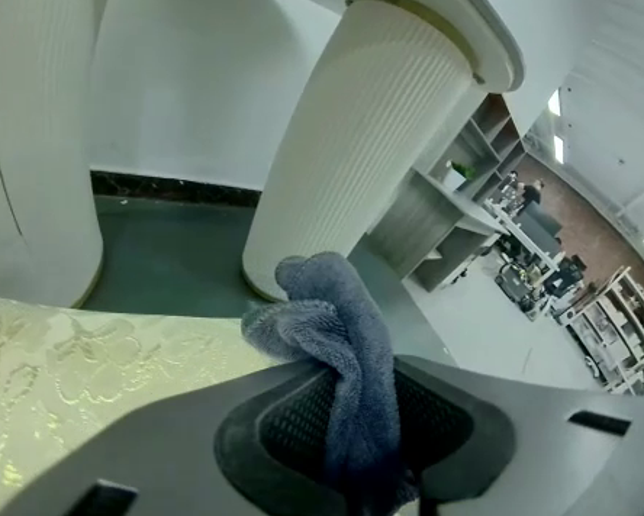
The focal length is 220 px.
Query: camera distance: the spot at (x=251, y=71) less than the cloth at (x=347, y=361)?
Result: No
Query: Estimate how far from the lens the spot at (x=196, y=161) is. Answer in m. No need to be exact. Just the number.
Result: 0.68
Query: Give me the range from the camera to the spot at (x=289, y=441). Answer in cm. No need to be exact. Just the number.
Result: 7
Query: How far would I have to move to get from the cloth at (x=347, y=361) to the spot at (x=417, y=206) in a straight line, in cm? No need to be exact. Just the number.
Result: 105
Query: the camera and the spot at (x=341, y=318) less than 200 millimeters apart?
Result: Yes
